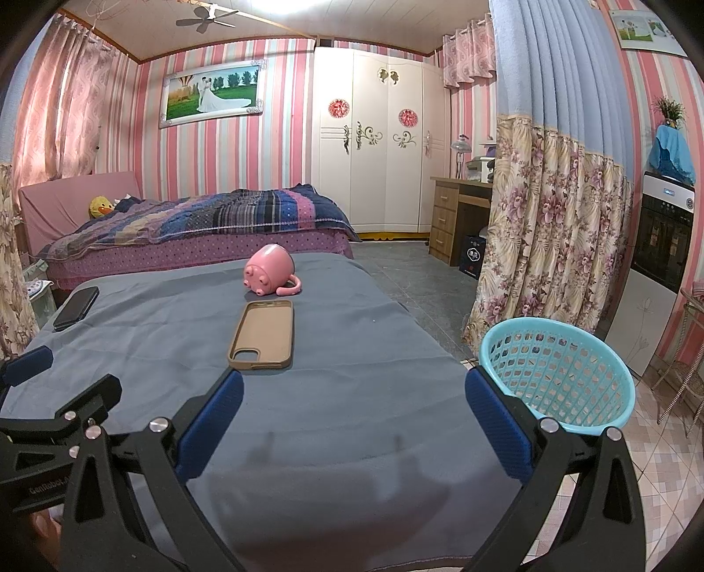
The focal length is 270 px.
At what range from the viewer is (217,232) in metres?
1.19

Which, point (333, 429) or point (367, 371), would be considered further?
point (367, 371)

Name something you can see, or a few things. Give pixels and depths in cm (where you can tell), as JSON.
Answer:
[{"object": "wooden desk", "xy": [458, 211], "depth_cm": 202.8}, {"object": "turquoise mesh basket", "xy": [559, 379]}, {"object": "pink pig-shaped mug", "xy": [269, 269], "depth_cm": 43.4}, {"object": "black phone", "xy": [76, 307]}, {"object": "tan phone case", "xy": [263, 335], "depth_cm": 33.6}, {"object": "floral curtain", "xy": [541, 229], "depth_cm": 77.4}]

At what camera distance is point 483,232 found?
6.734 ft

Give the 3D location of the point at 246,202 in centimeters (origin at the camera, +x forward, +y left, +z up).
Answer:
(144.4, 62.3, 50.6)

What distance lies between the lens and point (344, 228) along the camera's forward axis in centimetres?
133.5

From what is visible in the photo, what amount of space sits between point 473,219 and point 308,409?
2.20m

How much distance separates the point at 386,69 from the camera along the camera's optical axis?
2.19 meters

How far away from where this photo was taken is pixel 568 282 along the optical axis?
2.957ft

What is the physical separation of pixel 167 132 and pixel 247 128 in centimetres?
106.3

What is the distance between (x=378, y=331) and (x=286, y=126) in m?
3.19

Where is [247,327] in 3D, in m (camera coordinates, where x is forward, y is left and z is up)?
(0.350, 0.144, -0.053)

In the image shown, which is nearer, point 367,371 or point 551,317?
point 367,371

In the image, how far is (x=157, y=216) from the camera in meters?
1.33

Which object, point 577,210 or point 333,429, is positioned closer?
point 333,429

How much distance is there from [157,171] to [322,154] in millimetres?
2118

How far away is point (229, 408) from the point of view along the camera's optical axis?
0.09 m

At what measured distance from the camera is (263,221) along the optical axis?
4.120 feet
